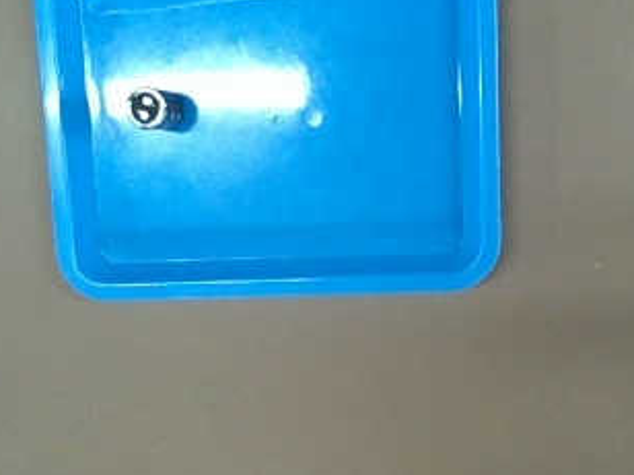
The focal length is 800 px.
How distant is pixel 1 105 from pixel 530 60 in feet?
1.33

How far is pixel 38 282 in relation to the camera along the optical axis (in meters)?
0.65

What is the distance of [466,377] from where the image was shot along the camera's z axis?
62.3cm

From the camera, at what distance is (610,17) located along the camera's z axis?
0.58 m

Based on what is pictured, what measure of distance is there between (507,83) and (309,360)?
26.3 centimetres

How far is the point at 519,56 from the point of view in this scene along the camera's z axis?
1.928 feet

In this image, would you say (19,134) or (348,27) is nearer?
(348,27)

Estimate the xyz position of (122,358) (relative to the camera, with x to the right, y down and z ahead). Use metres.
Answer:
(-0.155, 0.098, 0.651)

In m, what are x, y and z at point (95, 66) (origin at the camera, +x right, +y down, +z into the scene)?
(-0.168, -0.130, 0.622)

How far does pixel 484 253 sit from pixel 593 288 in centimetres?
9.8

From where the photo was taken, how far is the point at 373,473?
641 millimetres

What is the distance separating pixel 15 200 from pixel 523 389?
428mm

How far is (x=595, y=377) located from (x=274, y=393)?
0.25 meters

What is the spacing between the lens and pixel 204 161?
622 mm

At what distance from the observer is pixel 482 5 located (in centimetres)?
56.0

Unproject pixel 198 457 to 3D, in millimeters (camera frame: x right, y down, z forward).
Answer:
(-95, 180, 655)

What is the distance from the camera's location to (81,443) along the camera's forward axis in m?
0.66

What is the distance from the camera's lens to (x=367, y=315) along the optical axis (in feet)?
2.05

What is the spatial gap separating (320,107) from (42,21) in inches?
8.27

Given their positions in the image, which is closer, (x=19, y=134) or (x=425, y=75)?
(x=425, y=75)
